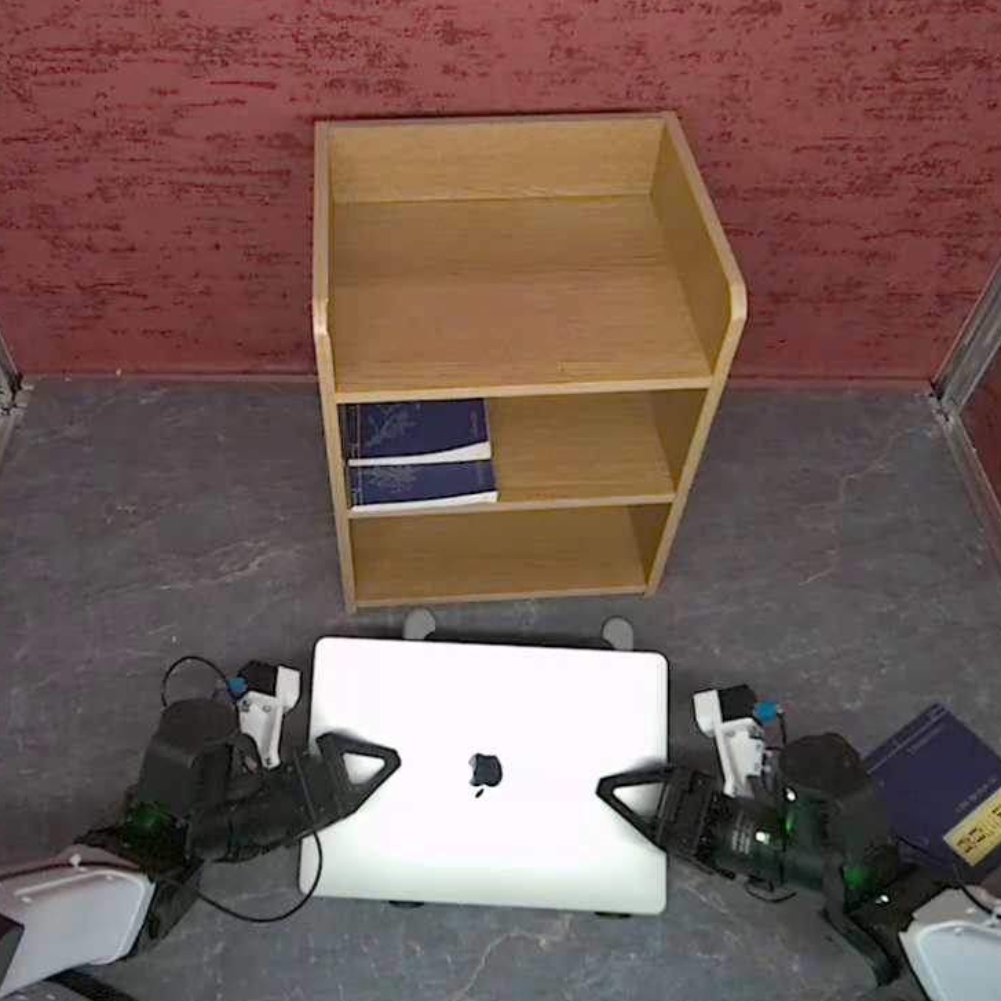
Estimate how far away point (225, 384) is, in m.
1.23
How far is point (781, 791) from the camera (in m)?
0.70
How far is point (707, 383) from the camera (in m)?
0.80
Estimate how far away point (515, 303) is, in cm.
84.7
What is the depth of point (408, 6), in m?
0.90
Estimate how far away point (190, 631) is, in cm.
101.3
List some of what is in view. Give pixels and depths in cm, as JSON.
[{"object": "blue books on shelf", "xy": [398, 457], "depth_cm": 90.4}, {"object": "wooden bookshelf cabinet", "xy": [526, 322], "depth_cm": 83.0}]
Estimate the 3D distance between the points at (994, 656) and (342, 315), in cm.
73.2
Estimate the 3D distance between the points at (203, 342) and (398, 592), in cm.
43.2
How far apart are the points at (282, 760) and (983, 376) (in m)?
0.97
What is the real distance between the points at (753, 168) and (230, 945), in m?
0.90
